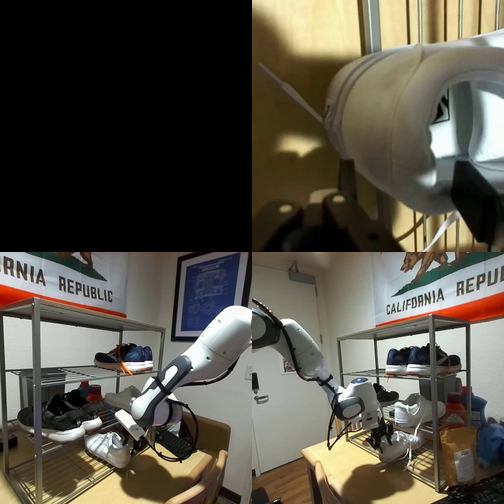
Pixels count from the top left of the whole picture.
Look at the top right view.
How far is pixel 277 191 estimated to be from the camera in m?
0.240

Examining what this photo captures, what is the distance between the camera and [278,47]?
0.219 m

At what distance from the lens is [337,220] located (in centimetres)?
10.7

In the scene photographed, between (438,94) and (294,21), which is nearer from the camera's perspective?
(438,94)

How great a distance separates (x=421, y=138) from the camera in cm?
14.8

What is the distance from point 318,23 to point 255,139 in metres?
0.088

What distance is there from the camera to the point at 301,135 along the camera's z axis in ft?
0.784

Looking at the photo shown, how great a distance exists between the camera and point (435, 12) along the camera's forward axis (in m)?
0.265

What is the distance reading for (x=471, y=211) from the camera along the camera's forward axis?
0.147m

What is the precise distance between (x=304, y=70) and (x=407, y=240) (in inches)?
6.72

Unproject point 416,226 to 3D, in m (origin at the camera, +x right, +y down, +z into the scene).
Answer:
(0.033, 0.087, 0.300)

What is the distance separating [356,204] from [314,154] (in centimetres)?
13.3

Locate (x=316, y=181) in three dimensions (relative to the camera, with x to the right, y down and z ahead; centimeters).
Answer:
(-4.6, 4.2, 25.3)

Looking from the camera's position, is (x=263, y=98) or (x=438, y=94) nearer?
(x=438, y=94)

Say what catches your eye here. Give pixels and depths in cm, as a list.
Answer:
- white tennis shoe (383, 114): 15.8 cm

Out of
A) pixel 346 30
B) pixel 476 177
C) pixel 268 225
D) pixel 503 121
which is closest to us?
pixel 268 225

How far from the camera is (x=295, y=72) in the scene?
0.227m

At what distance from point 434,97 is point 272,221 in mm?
84
